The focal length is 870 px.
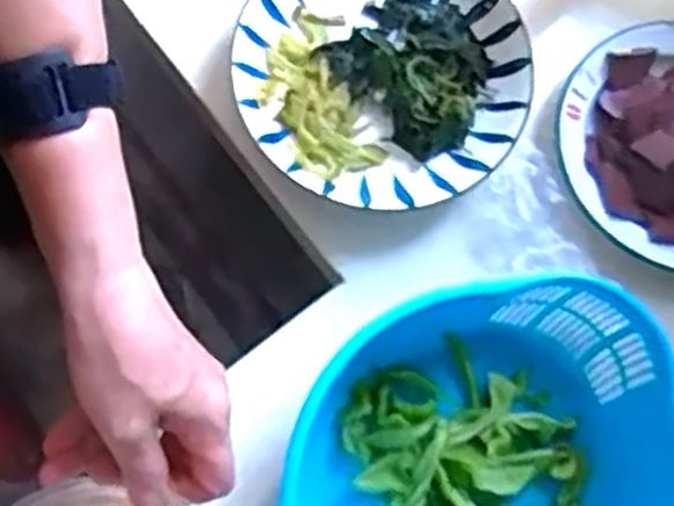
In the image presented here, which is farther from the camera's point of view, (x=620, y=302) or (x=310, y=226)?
(x=310, y=226)

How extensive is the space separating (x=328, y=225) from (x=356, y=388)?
0.318 ft

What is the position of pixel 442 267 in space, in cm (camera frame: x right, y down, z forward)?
(6.3, 0.8, 56.7)

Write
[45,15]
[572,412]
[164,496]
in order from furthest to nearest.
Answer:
[572,412]
[164,496]
[45,15]

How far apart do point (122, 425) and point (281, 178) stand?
7.61 inches

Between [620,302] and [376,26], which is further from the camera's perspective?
[376,26]

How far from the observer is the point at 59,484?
0.437 m

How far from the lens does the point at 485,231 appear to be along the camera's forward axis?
1.820ft

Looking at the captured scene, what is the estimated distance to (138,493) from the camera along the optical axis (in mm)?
428

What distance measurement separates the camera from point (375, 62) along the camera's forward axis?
54.6 cm

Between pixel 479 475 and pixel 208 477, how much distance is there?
0.162m

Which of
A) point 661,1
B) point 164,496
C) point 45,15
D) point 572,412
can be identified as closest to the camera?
point 45,15

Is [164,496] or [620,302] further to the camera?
[620,302]

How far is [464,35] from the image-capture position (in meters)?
0.555

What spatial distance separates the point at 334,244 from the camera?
0.545 metres

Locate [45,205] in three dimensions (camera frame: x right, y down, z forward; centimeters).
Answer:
(-13.3, -2.1, 38.4)

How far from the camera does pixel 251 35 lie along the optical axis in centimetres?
54.0

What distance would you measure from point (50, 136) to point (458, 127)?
262mm

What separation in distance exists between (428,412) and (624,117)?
219 mm

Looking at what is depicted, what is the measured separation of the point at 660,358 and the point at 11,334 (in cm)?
107.6

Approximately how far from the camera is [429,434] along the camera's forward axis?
0.514 meters

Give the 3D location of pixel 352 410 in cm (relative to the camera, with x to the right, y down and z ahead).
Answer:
(0.6, 9.0, 52.8)

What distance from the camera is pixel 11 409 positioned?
1235 mm
